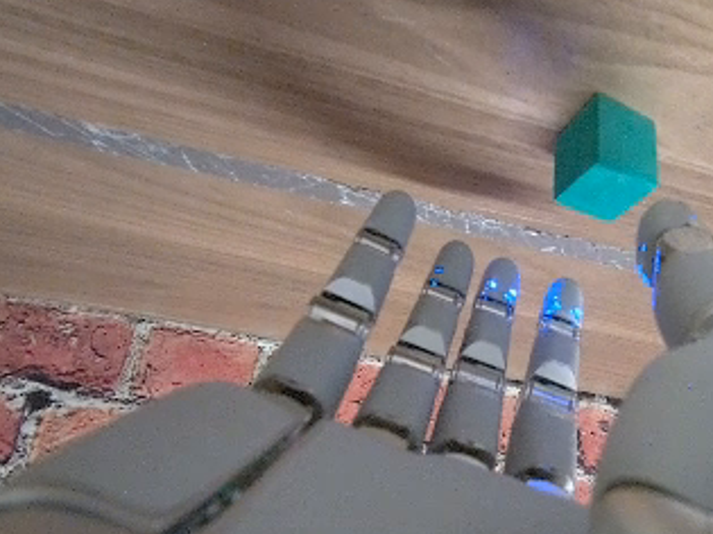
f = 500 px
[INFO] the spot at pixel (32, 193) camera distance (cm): 31
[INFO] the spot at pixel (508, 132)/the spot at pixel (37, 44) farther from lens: spot at pixel (37, 44)
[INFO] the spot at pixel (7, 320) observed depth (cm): 49
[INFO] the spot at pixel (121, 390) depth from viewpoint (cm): 47
